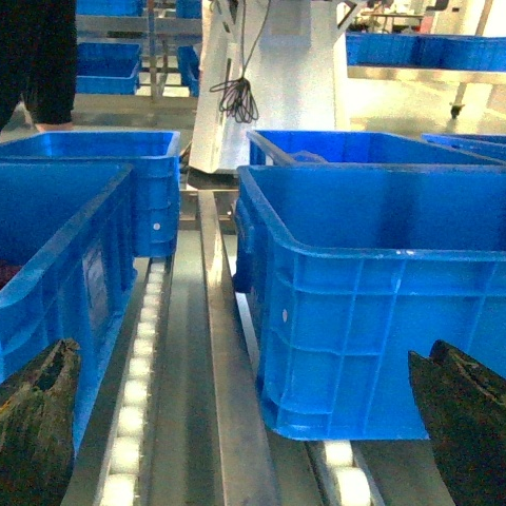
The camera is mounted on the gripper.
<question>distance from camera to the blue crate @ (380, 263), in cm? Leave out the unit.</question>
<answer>26.8</answer>
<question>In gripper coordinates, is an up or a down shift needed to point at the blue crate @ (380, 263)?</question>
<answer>down</answer>
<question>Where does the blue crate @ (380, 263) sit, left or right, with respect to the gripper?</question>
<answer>right</answer>
